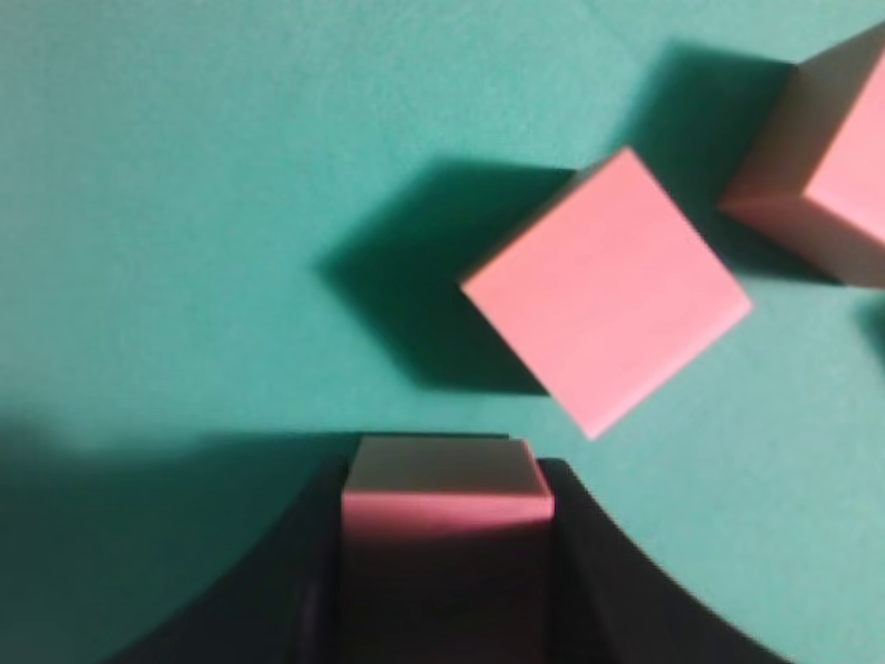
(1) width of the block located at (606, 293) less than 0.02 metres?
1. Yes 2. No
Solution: 2
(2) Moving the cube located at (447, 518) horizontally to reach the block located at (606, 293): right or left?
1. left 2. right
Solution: 2
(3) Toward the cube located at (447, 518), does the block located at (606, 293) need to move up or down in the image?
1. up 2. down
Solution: 2
